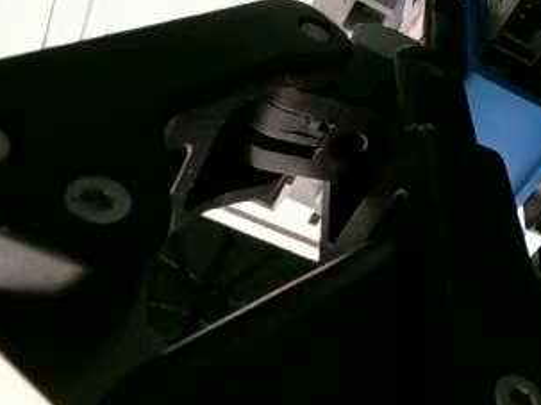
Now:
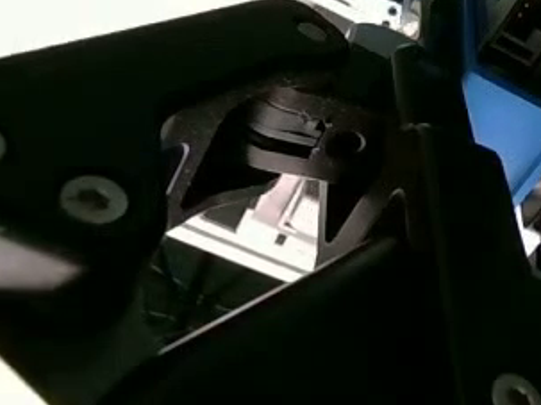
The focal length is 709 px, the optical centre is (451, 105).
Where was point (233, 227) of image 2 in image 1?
[269, 205]
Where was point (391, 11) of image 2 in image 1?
out of view
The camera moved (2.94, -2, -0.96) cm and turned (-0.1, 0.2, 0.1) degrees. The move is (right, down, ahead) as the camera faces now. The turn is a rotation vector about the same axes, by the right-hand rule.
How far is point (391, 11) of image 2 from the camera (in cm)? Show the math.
Match in image 1: out of view, so can't triangulate
Depth by eye ≈ 30.8 cm
